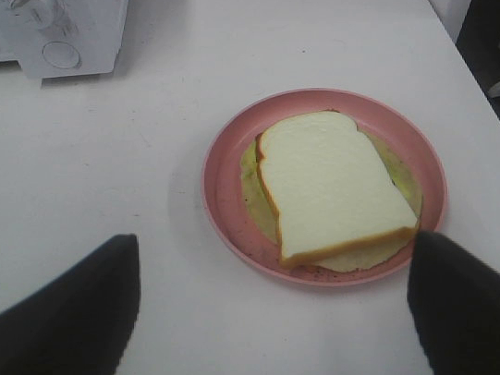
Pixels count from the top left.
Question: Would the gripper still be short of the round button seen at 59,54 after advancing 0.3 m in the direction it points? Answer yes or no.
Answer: yes

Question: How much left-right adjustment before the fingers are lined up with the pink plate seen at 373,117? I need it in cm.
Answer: 10.7 cm right, roughly.

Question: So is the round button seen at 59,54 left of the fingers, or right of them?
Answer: left

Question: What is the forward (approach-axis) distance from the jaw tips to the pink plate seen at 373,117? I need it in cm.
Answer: 33.9 cm or so.

